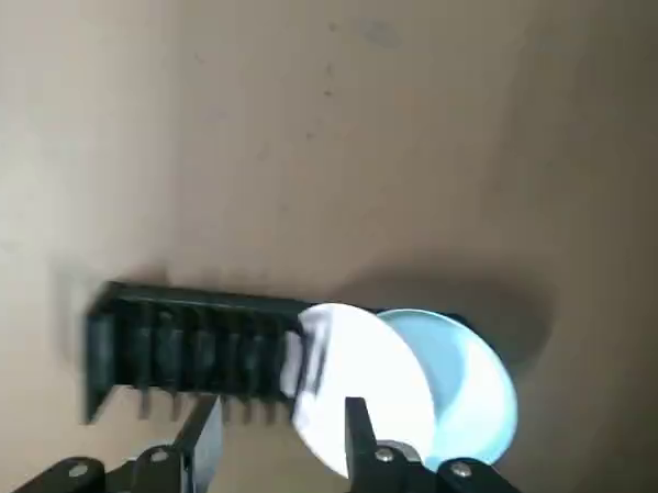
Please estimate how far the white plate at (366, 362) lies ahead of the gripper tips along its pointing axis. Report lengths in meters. 0.274 meters more.
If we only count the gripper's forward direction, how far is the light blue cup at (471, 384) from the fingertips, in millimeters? Around 268 millimeters forward.
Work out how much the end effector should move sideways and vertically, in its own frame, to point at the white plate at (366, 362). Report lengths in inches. Move the gripper 2.7 inches right and 3.1 inches down.
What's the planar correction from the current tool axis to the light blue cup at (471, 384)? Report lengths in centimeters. Go 17.5 centimeters right and 9.9 centimeters down.
